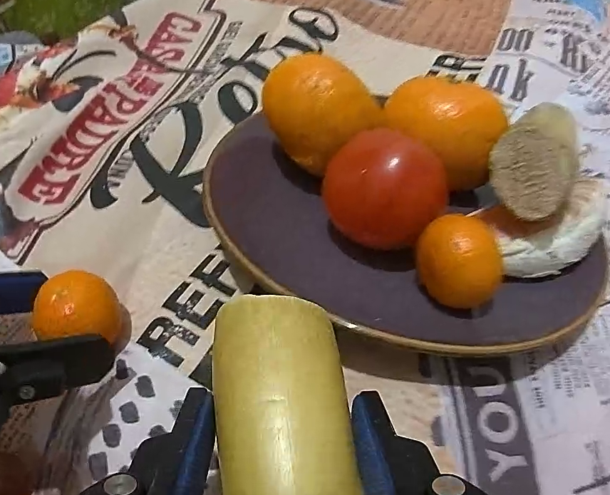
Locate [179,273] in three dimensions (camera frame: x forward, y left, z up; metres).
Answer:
(0.187, 0.055, -0.011)

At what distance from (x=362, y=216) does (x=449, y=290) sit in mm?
41

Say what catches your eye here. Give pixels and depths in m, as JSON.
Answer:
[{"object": "small mandarin", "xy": [460, 261], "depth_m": 0.143}, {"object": "white woven coaster", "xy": [556, 246], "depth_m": 0.161}, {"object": "dark purple plate", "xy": [264, 224], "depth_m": 0.182}, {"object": "loose mandarin", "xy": [77, 313], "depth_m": 0.146}, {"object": "red tomato", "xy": [385, 189], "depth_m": 0.156}]

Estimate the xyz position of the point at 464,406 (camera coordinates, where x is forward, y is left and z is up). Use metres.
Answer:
(0.139, -0.056, -0.053)

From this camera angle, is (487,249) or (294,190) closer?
(487,249)

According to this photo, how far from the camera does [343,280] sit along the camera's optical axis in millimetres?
164

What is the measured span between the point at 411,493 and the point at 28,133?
31.9 centimetres

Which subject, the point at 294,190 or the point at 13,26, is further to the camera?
the point at 13,26

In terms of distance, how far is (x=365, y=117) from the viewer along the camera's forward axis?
0.184 metres

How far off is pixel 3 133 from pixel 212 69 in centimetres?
16.8

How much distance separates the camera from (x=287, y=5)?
378mm

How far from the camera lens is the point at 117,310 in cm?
16.1

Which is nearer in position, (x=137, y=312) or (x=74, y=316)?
(x=74, y=316)

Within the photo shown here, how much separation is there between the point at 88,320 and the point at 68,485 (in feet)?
0.203

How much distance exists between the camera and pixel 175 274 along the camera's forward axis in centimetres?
18.7

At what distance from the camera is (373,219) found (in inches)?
6.24

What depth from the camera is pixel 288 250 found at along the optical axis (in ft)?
0.565

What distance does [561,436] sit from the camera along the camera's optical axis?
0.423ft
